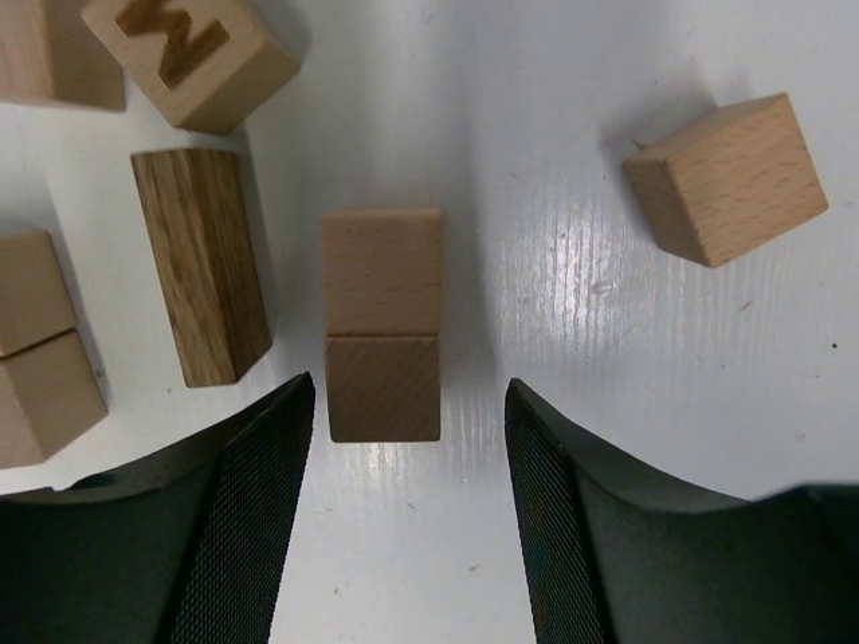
**Question:** Along the approach direction, how far is the plain wooden cube at column 732, row 181 past the fingertips? (in inches) Just the number.
**Answer:** 0.8

**Question:** Does the plain wooden cube at column 732, row 181 appear on the right-hand side relative to the gripper?
**Answer:** Yes.

